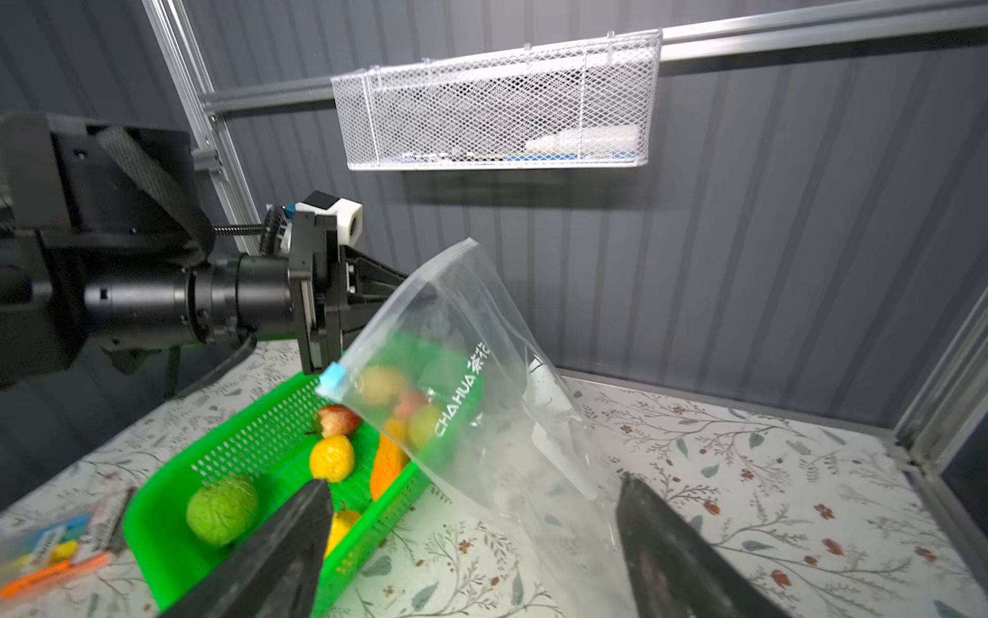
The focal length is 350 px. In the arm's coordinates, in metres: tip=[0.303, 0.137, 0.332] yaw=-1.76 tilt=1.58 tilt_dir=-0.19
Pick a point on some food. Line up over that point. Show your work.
Food: at (331, 458)
Spot straight below the gripper: below the image
Offset right in the image ≈ -0.201 m
Offset up in the image ≈ 0.257 m
Image right, in the arm's axes = (cos(yaw), sin(yaw)) = (cos(-1.76), sin(-1.76)) = (-0.188, -0.982)
Image up, in the arm's axes = (-sin(yaw), cos(yaw)) = (0.982, -0.188)
Move = offset right × image right + offset up × image up = -0.201 × (-0.188, -0.982) + 0.257 × (0.982, -0.188) = (0.290, 0.149) m
Target = tip + move = (0.303, 0.137) + (0.290, 0.149) = (0.593, 0.286) m
Distance to move = √(0.290² + 0.149²) = 0.326 m
Already lined up (within 0.02 m)? 0.326 ≥ 0.02, so no
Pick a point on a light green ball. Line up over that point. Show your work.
Light green ball: at (221, 511)
Spot straight below the gripper: below the image
Offset right in the image ≈ -0.298 m
Offset up in the image ≈ 0.189 m
Image right, in the arm's axes = (cos(yaw), sin(yaw)) = (cos(-1.76), sin(-1.76)) = (-0.188, -0.982)
Image up, in the arm's axes = (-sin(yaw), cos(yaw)) = (0.982, -0.188)
Move = offset right × image right + offset up × image up = -0.298 × (-0.188, -0.982) + 0.189 × (0.982, -0.188) = (0.242, 0.257) m
Target = tip + move = (0.303, 0.137) + (0.242, 0.257) = (0.545, 0.394) m
Distance to move = √(0.242² + 0.257²) = 0.353 m
Already lined up (within 0.02 m)? 0.353 ≥ 0.02, so no
